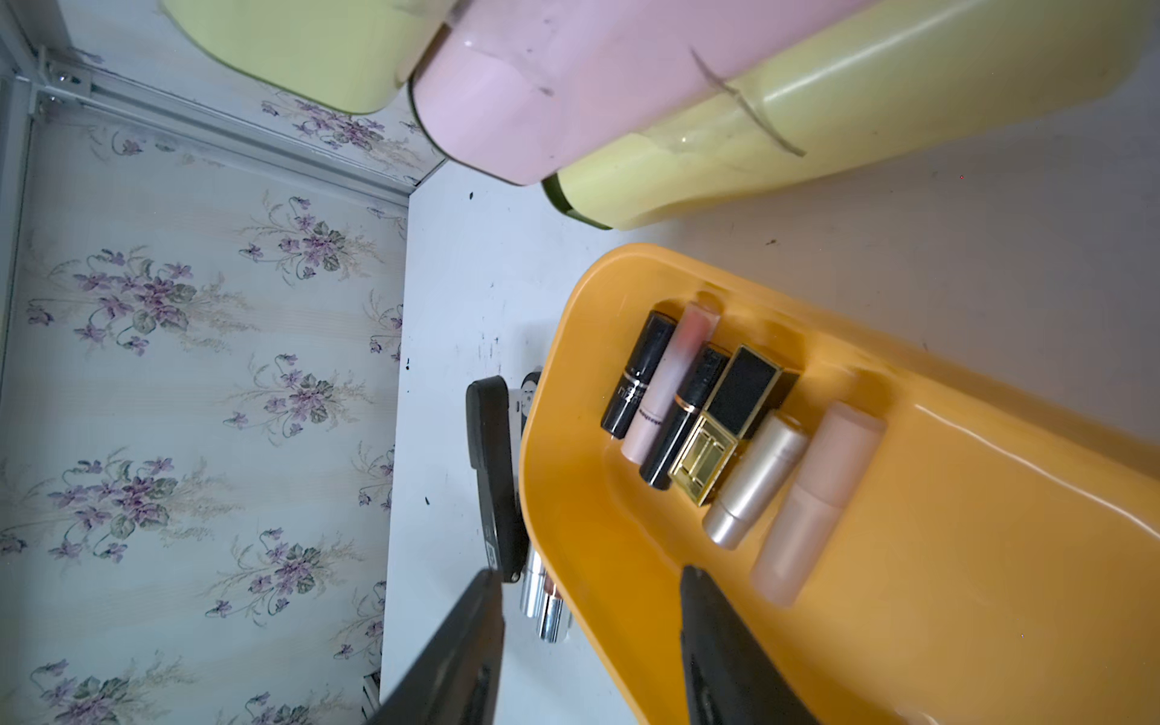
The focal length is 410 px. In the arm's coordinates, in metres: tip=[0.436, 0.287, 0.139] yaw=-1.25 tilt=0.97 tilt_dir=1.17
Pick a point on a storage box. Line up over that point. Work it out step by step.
Storage box: at (942, 566)
Spot straight below the gripper: (785, 514)
Offset right in the image ≈ 0.046 m
Offset up in the image ≈ -0.012 m
Image right, in the arm's axes = (cos(yaw), sin(yaw)) = (cos(-1.25), sin(-1.25)) = (0.315, -0.949)
Image up, in the arm's axes = (-sin(yaw), cos(yaw)) = (0.949, 0.315)
Move = offset right × image right + offset up × image up = 0.046 × (0.315, -0.949) + (-0.012) × (0.949, 0.315) = (0.003, -0.047) m
Goal = tip + move = (0.436, 0.287) + (0.003, -0.047) = (0.439, 0.240) m
Distance to move = √(0.003² + (-0.047)²) = 0.047 m
Lined up already (within 0.02 m)? 0.047 ≥ 0.02, so no
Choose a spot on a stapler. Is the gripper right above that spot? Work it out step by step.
Stapler: at (492, 453)
Spot straight below the gripper: (785, 514)
Offset right in the image ≈ -0.201 m
Offset up in the image ≈ 0.009 m
Image right, in the arm's axes = (cos(yaw), sin(yaw)) = (cos(-1.25), sin(-1.25)) = (0.315, -0.949)
Image up, in the arm's axes = (-sin(yaw), cos(yaw)) = (0.949, 0.315)
Move = offset right × image right + offset up × image up = -0.201 × (0.315, -0.949) + 0.009 × (0.949, 0.315) = (-0.055, 0.194) m
Goal = tip + move = (0.436, 0.287) + (-0.055, 0.194) = (0.381, 0.481) m
Distance to move = √((-0.055)² + 0.194²) = 0.202 m
Lined up (within 0.02 m)? 0.202 ≥ 0.02, so no
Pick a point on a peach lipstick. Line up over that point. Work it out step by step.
Peach lipstick: at (815, 502)
Spot straight below the gripper: (785, 514)
Offset right in the image ≈ 0.012 m
Offset up in the image ≈ 0.007 m
Image right, in the arm's axes = (cos(yaw), sin(yaw)) = (cos(-1.25), sin(-1.25)) = (0.315, -0.949)
Image up, in the arm's axes = (-sin(yaw), cos(yaw)) = (0.949, 0.315)
Move = offset right × image right + offset up × image up = 0.012 × (0.315, -0.949) + 0.007 × (0.949, 0.315) = (0.010, -0.009) m
Goal = tip + move = (0.436, 0.287) + (0.010, -0.009) = (0.446, 0.278) m
Distance to move = √(0.010² + (-0.009)²) = 0.013 m
Lined up already (within 0.02 m)? 0.013 < 0.02, so yes
